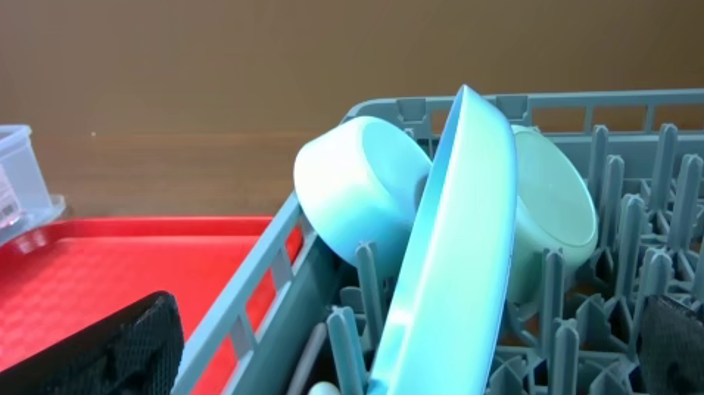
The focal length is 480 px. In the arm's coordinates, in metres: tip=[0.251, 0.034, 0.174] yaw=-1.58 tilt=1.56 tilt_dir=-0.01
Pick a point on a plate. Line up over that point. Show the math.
Plate: pixel (457, 232)
Spot straight below the gripper: (412, 351)
Offset right in the image ≈ 0.012 m
Offset up in the image ≈ 0.024 m
Image right, in the arm's axes = (cos(yaw), sin(yaw)) = (cos(-1.58), sin(-1.58)) = (-0.009, -1.000)
Image up, in the arm's axes = (-sin(yaw), cos(yaw)) = (1.000, -0.009)
Move = offset right · image right + offset up · image up = 0.012 · (-0.009, -1.000) + 0.024 · (1.000, -0.009) = (0.024, -0.012) m
New position = tip + move = (0.251, 0.034) + (0.024, -0.012) = (0.275, 0.022) m
Distance to move = √(0.024² + (-0.012)²) = 0.027 m
Lined up already (within 0.02 m)? 0.027 ≥ 0.02, so no
